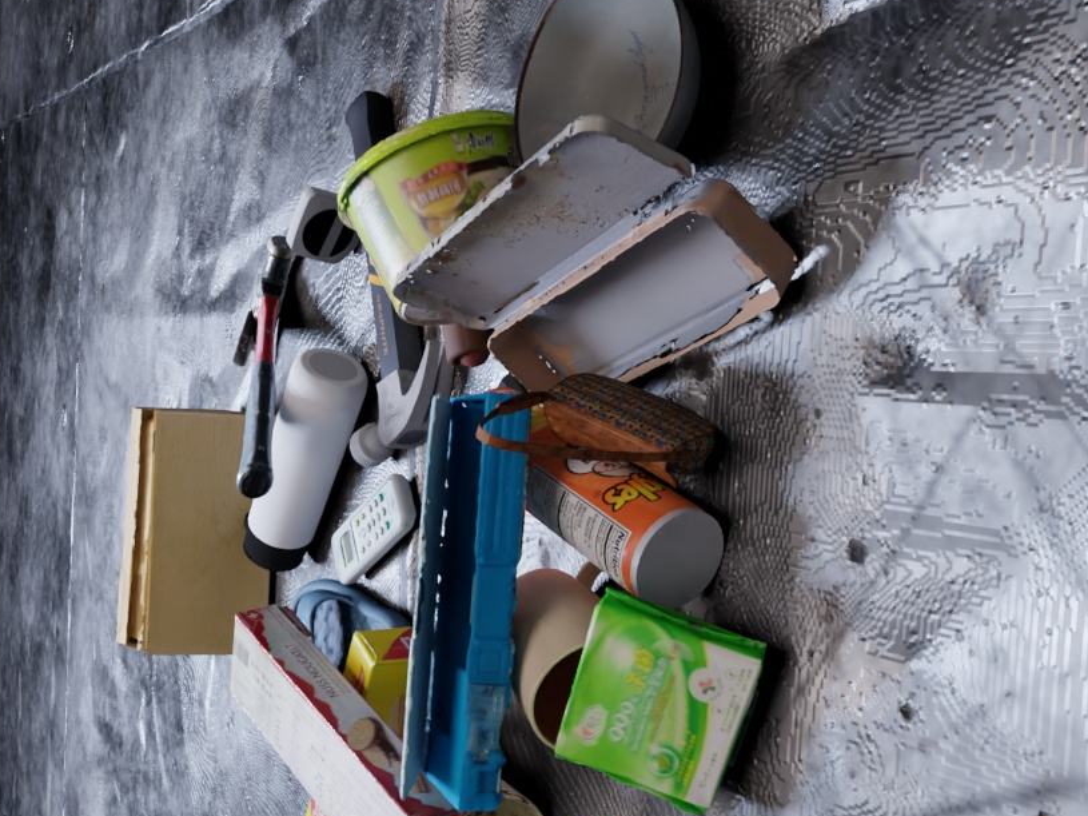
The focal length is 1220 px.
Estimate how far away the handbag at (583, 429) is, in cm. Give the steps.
Edges: (480, 422), (715, 449)
Physical span across the view ~ 12.6 cm
Apparent span = sqrt((715 - 480)**2 + (449 - 422)**2) = 237 px
Depth = focal length * physical span / apparent span = 1220 * 12.6 / 237 = 64.9 cm
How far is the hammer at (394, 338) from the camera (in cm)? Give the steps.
Edges: (373, 91), (375, 466)
Physical span across the view ~ 31.5 cm
Apparent span = sqrt((375 - 373)**2 + (466 - 91)**2) = 375 px
Depth = focal length * physical span / apparent span = 1220 * 31.5 / 375 = 102.5 cm
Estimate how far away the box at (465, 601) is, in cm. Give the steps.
Edges: (494, 390), (460, 812)
Physical span across the view ~ 25.8 cm
Apparent span = sqrt((494 - 460)**2 + (812 - 390)**2) = 423 px
Depth = focal length * physical span / apparent span = 1220 * 25.8 / 423 = 74.4 cm
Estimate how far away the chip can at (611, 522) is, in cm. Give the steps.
Edges: (529, 454), (709, 585)
Physical span across the view ~ 14.0 cm
Apparent span = sqrt((709 - 529)**2 + (585 - 454)**2) = 223 px
Depth = focal length * physical span / apparent span = 1220 * 14.0 / 223 = 76.6 cm
